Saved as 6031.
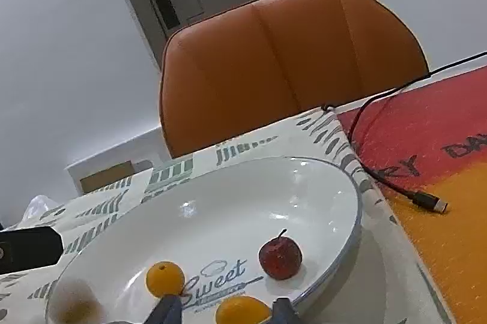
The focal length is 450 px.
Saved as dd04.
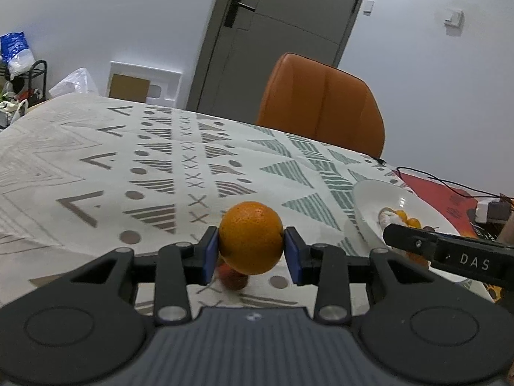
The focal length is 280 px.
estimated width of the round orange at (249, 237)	33 millimetres
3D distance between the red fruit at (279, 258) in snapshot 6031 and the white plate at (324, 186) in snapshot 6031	61 millimetres
